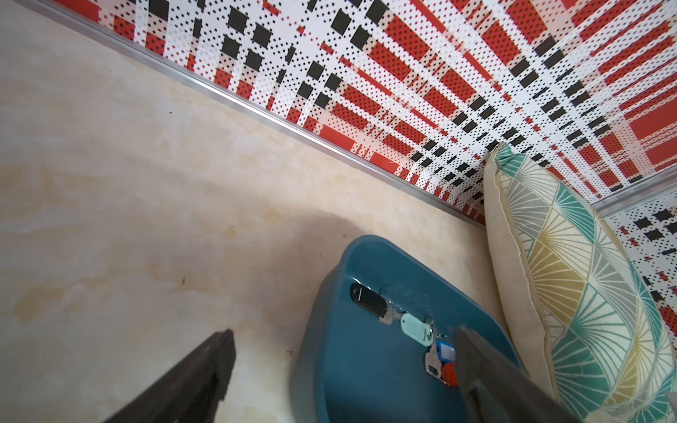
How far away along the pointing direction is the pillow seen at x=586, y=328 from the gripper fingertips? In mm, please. About 136 millimetres, forward only.
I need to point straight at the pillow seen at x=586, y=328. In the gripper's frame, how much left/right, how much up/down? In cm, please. The gripper should go 30.2 centimetres right and 16.7 centimetres down.
